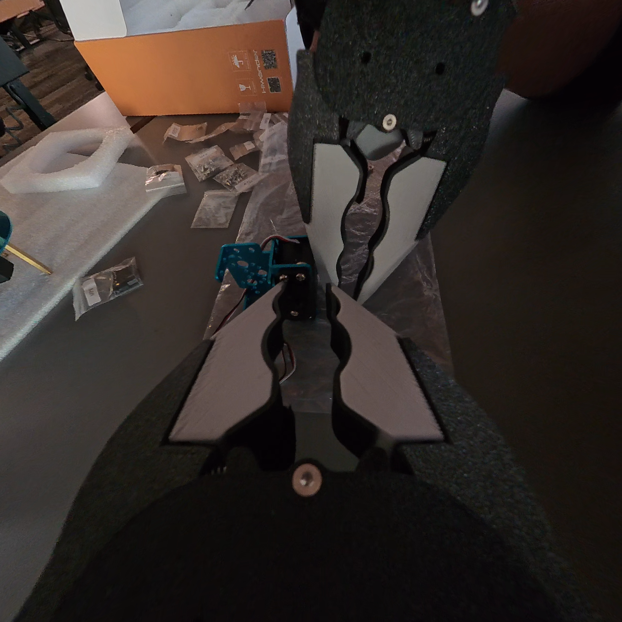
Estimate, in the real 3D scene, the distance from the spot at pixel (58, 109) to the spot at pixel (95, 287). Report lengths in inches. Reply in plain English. The spot at pixel (58, 109) and the spot at pixel (95, 287) sit about 134.9 in from each other.
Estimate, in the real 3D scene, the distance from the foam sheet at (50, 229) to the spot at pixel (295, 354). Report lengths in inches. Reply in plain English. The foam sheet at (50, 229) and the spot at pixel (295, 354) sit about 12.2 in from each other.
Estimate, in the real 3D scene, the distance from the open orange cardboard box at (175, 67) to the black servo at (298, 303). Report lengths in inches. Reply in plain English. The open orange cardboard box at (175, 67) and the black servo at (298, 303) sit about 15.3 in from each other.
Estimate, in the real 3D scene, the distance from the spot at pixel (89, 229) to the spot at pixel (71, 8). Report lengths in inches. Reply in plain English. The spot at pixel (89, 229) and the spot at pixel (71, 8) sit about 11.0 in from each other.
